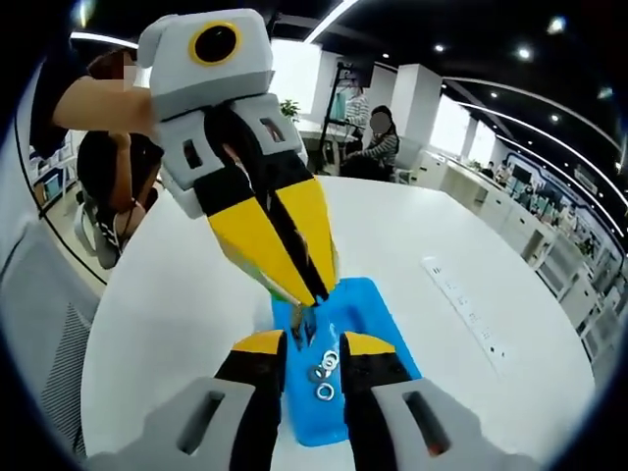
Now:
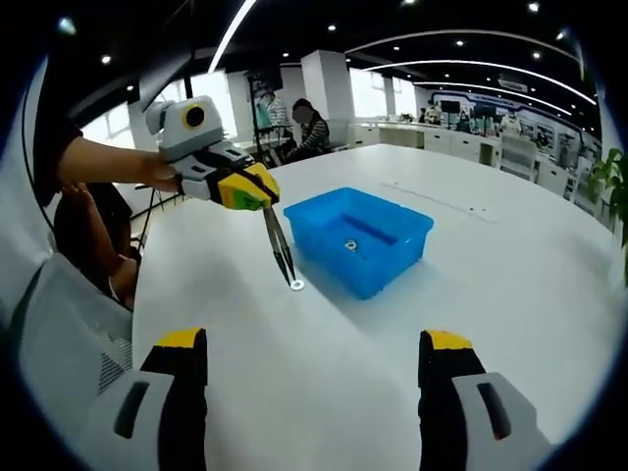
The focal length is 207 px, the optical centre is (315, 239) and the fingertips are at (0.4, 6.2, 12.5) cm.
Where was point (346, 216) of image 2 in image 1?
[354, 310]
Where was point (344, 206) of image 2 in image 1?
[356, 300]
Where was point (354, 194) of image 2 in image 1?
[370, 294]
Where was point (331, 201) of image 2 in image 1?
[345, 289]
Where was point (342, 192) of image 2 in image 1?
[359, 285]
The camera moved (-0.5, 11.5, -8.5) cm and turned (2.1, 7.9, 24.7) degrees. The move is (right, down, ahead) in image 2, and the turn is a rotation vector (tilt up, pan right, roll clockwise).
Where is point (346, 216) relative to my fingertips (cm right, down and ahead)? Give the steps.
Same point in image 1: (354, 310)
Lens distortion: small
With the camera's turn undone = (354, 310) rotated by (-2.1, -7.9, -24.7) degrees = (353, 300)
Parallax in y = 300 − 216 = 84 px
Pixels from centre = 300 − 239 = 61 px
Depth = (focal length × move down − pixels from centre × move ahead) ÷ parallax = (207 × 11.5 − 61 × (-8.5)) ÷ 84 = (2380.5 − (-518.5)) ÷ 84 = 2899 ÷ 84 = 34.5 cm
Right of the camera = (x − centre x) × depth ÷ focal length = (346 − 315) × 34.5 ÷ 207 = 5.2 cm
Down from the camera = (y − centre y) × depth ÷ focal length = (216 − 239) × 34.5 ÷ 207 = -3.8 cm
Offset = (right, down, depth) − fingertips = (5.2, -3.8, 34.5) − (0.4, 6.2, 12.5) = (4.8, -10.0, 22.0) cm
Between the fingers? no
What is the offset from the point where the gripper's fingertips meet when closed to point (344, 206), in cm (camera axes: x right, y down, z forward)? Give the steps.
Same point in image 1: (356, 300)
Lens distortion: small
With the camera's turn undone = (356, 300) rotated by (-2.1, -7.9, -24.7) degrees = (351, 290)
Parallax in y = 290 − 206 = 84 px
Pixels from centre = 290 − 239 = 51 px
Depth = (focal length × move down − pixels from centre × move ahead) ÷ parallax = (207 × 11.5 − 51 × (-8.5)) ÷ 84 = (2380.5 − (-433.5)) ÷ 84 = 2814 ÷ 84 = 33.5 cm
Right of the camera ≈ 4.9 cm
Down from the camera ≈ -5.4 cm
Offset = (right, down, depth) − fingertips = (4.9, -5.4, 33.5) − (0.4, 6.2, 12.5) = (4.5, -11.6, 21.0) cm
Between the fingers? no
